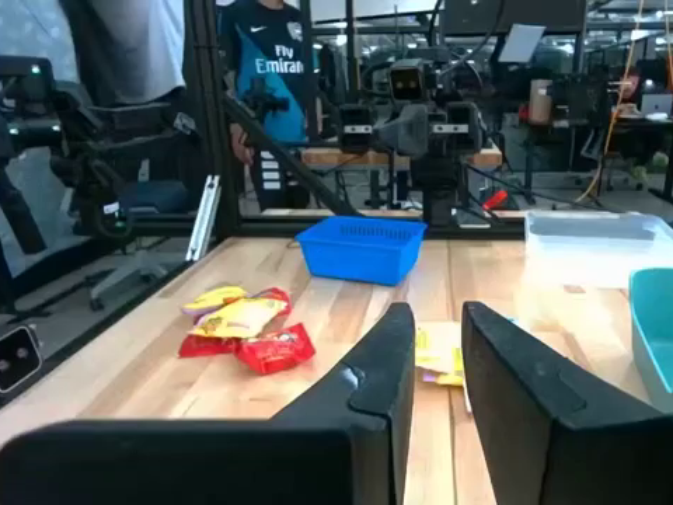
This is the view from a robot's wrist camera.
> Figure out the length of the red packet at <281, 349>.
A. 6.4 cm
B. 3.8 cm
A
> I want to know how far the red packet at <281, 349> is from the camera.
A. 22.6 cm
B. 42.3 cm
B
